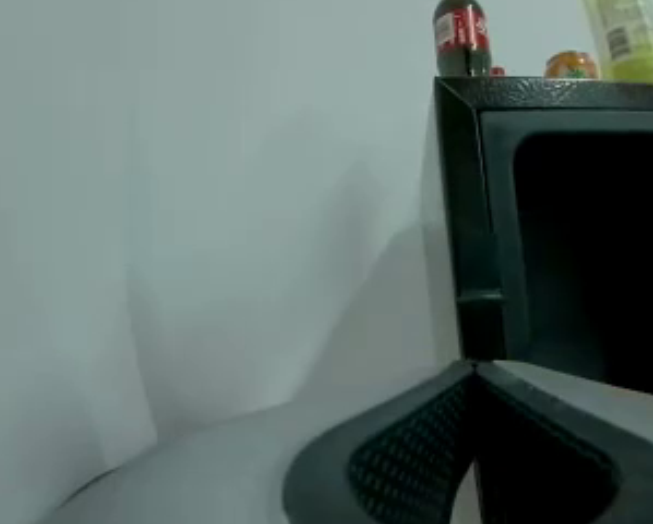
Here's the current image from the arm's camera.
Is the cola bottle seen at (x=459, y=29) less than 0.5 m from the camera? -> Yes
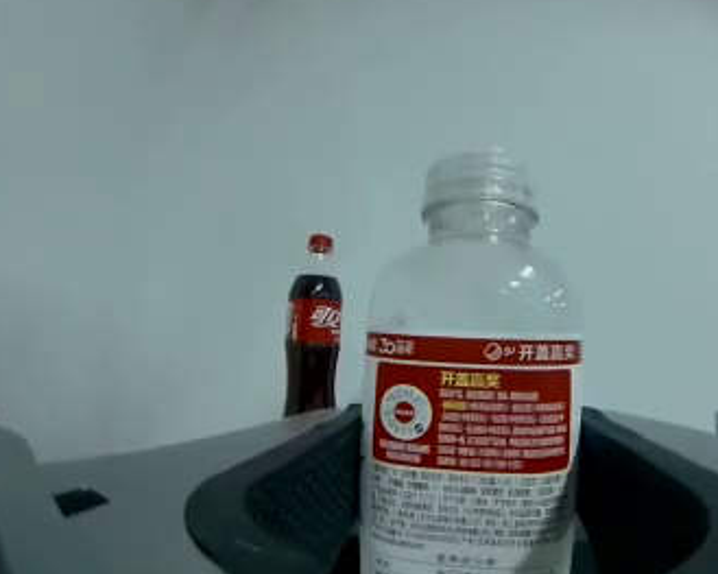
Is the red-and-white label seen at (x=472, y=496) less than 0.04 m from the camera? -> No
